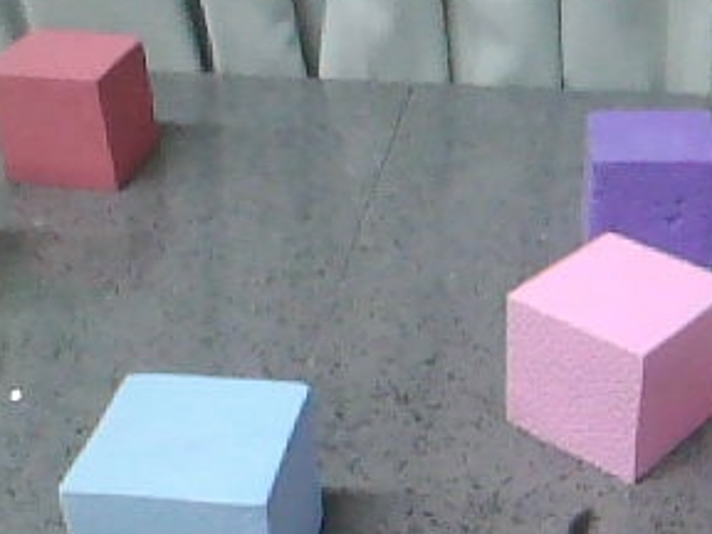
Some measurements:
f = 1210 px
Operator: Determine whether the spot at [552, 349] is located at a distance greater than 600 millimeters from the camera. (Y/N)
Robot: N
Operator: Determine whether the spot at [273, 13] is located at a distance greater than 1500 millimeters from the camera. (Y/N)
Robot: N
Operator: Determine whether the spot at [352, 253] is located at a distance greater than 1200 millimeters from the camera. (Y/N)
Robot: N
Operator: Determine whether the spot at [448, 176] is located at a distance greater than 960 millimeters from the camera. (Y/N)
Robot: N
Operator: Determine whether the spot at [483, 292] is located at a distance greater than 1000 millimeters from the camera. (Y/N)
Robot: N
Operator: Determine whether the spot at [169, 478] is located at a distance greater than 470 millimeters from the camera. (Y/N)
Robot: N
